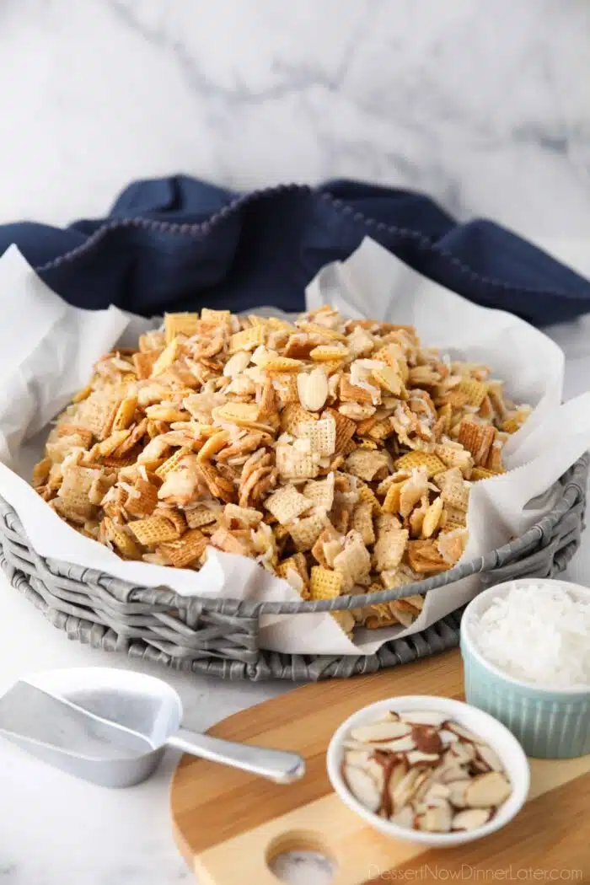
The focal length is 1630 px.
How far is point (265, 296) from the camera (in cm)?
115.4
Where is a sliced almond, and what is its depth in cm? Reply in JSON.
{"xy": [380, 732], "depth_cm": 66.7}
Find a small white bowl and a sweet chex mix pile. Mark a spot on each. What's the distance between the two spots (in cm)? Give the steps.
Small white bowl: pixel (459, 716), depth: about 68.0 cm
Sweet chex mix pile: pixel (281, 452), depth: about 80.1 cm
Gap across the image: about 13.3 cm
Depth gap = 80.1 - 68.0 = 12.1 cm
Distance = sqrt(gap across the image^2 + depth gap^2) = sqrt(13.3^2 + 12.1^2) = 18.0 cm
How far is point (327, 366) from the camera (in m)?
0.838
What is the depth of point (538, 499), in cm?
80.8
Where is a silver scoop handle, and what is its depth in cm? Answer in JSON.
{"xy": [240, 755], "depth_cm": 67.3}
